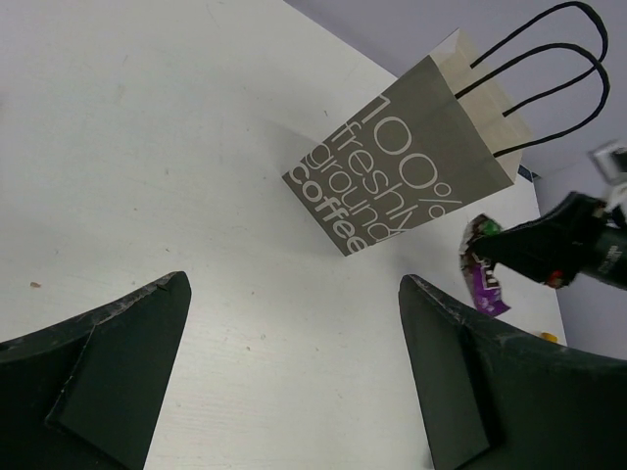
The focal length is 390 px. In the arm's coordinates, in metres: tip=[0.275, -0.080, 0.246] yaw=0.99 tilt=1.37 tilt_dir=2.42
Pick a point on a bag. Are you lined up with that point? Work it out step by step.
Bag: pixel (436, 144)
Spot straight below the gripper: (142, 354)
Error right in the picture: about 0.161 m
Error up in the picture: about 0.164 m
Picture right, in the arm's axes = (cos(yaw), sin(yaw)) = (cos(0.99), sin(0.99)) = (0.549, 0.836)
Picture up, in the arm's axes = (-sin(yaw), cos(yaw)) = (-0.836, 0.549)
Move = error right * picture right + error up * picture up = 0.161 * (0.549, 0.836) + 0.164 * (-0.836, 0.549) = (-0.049, 0.225) m
Goal = tip + move = (0.275, -0.080) + (-0.049, 0.225) = (0.226, 0.145) m
Length of the move = sqrt((-0.049)^2 + 0.225^2) = 0.230 m
Lined up (within 0.02 m)? 0.230 >= 0.02, so no
